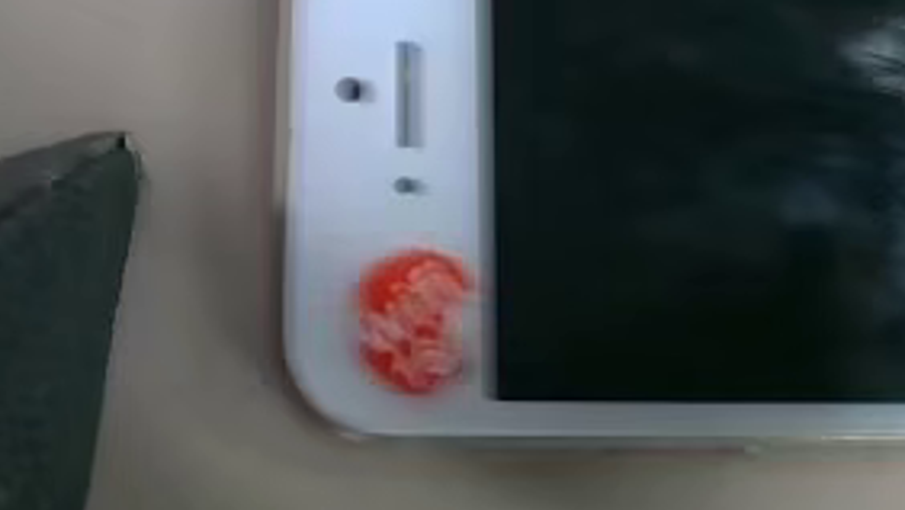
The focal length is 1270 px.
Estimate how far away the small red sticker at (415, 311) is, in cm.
9.9
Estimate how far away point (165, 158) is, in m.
0.108
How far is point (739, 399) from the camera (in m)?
0.107
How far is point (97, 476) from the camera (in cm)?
9.7
